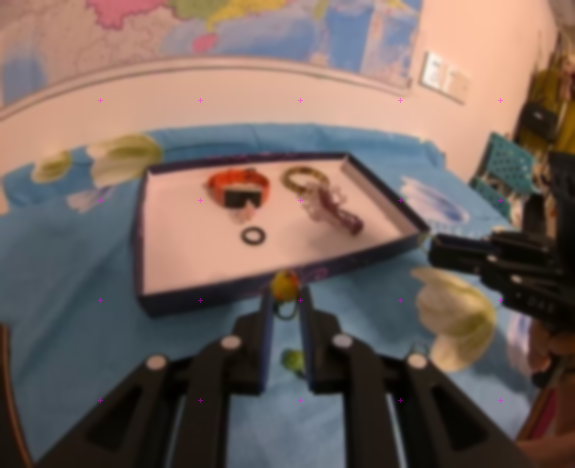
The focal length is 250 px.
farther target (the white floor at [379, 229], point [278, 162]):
point [278, 162]
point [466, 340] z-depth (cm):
18
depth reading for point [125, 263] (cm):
19
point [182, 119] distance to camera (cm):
32
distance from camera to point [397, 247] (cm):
24
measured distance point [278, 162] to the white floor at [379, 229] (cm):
16
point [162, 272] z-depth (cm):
19
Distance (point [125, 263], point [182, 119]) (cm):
24
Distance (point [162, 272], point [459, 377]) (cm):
28
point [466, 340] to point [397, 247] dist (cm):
13
